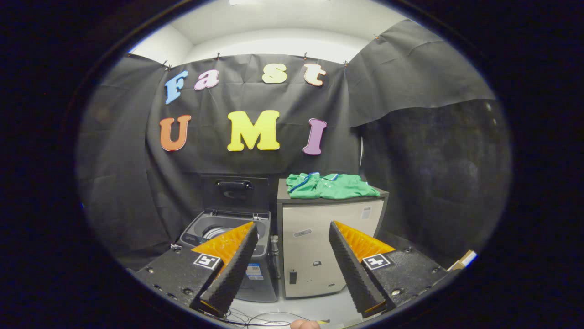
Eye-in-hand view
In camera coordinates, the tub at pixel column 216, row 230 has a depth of 61.9 cm.
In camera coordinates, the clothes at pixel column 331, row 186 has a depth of 48.1 cm.
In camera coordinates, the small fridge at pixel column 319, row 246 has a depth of 44.3 cm.
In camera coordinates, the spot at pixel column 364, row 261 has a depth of 6.6 cm.
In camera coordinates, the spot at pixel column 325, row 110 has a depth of 101.3 cm.
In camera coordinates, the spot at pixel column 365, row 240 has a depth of 10.0 cm.
